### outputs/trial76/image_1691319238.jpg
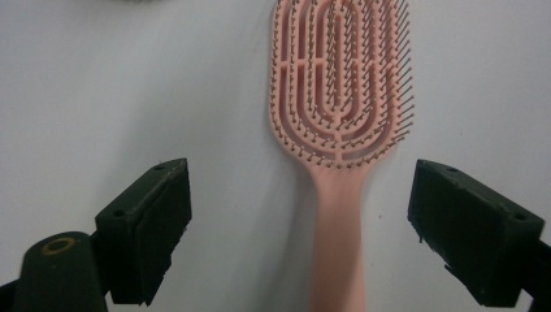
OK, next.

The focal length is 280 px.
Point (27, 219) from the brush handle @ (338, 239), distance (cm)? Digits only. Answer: 17.8
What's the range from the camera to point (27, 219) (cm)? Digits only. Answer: 16.4
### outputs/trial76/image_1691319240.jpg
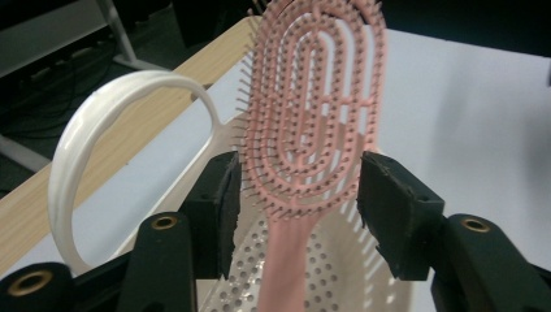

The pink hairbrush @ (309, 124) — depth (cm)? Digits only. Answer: 13.6
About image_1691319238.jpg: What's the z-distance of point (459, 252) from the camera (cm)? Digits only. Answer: 7.5
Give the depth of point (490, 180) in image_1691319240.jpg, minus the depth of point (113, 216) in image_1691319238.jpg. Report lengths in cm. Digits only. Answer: 19.7
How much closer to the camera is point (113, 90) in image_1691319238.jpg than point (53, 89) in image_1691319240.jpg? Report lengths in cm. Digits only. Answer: 134.9
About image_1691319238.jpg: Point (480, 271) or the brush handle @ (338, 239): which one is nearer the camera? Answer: point (480, 271)
